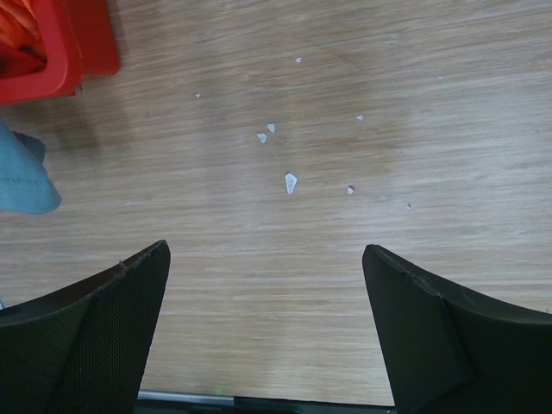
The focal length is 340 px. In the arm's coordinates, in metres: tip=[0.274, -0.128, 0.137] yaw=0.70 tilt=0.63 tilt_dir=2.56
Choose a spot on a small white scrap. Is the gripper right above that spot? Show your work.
Small white scrap: at (290, 178)
Where the gripper would land: (302, 189)
Offset right in the picture ≈ -0.010 m
Offset up in the picture ≈ 0.008 m
Picture right, in the arm's axes = (cos(yaw), sin(yaw)) = (cos(0.70), sin(0.70)) = (0.765, 0.644)
Picture up, in the arm's axes = (-sin(yaw), cos(yaw)) = (-0.644, 0.765)
Move = offset right × picture right + offset up × picture up = -0.010 × (0.765, 0.644) + 0.008 × (-0.644, 0.765) = (-0.013, 0.000) m
New position = tip + move = (0.274, -0.128) + (-0.013, 0.000) = (0.261, -0.128) m
Distance to move = √((-0.013)² + 0.000²) = 0.013 m
Lined up (within 0.02 m)? 0.013 < 0.02, so yes
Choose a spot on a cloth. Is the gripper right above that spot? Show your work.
Cloth: at (28, 191)
Where the gripper would land: (302, 189)
Offset right in the picture ≈ -0.170 m
Offset up in the picture ≈ 0.010 m
Picture right, in the arm's axes = (cos(yaw), sin(yaw)) = (cos(0.70), sin(0.70)) = (0.765, 0.644)
Picture up, in the arm's axes = (-sin(yaw), cos(yaw)) = (-0.644, 0.765)
Move = offset right × picture right + offset up × picture up = -0.170 × (0.765, 0.644) + 0.010 × (-0.644, 0.765) = (-0.136, -0.102) m
New position = tip + move = (0.274, -0.128) + (-0.136, -0.102) = (0.138, -0.230) m
Distance to move = √((-0.136)² + (-0.102)²) = 0.170 m
Lined up (within 0.02 m)? 0.170 ≥ 0.02, so no
